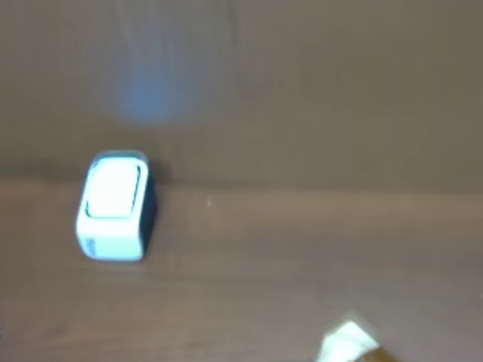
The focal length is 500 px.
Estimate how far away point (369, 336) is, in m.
0.565
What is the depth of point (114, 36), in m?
0.638
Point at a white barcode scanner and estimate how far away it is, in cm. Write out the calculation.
Position in the image: (118, 208)
Opposite edges: (115, 151), (115, 261)
Apparent span = 261 - 151 = 110 px
True span: about 15.5 cm
Depth = focal length * true span / apparent span = 500 * 15.5 / 110 = 70.5 cm
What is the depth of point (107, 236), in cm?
67.2
